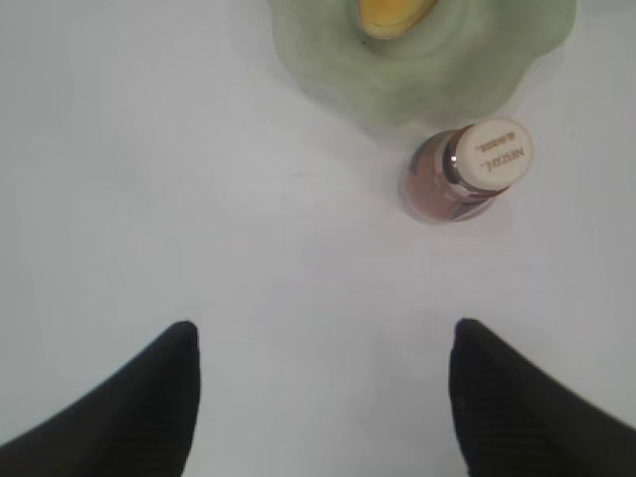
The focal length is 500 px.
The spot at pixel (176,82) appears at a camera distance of 0.400 m.
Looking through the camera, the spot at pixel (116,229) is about 0.403 m away.
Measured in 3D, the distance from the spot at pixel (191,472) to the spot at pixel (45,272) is 0.194 m.
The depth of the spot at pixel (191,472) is 0.399 m.
